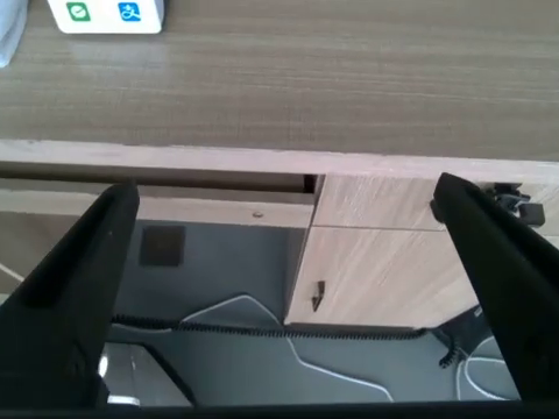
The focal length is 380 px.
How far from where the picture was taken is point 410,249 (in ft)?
1.816

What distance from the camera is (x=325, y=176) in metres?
0.394

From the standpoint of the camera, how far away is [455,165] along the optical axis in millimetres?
369

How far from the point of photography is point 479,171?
38.1cm
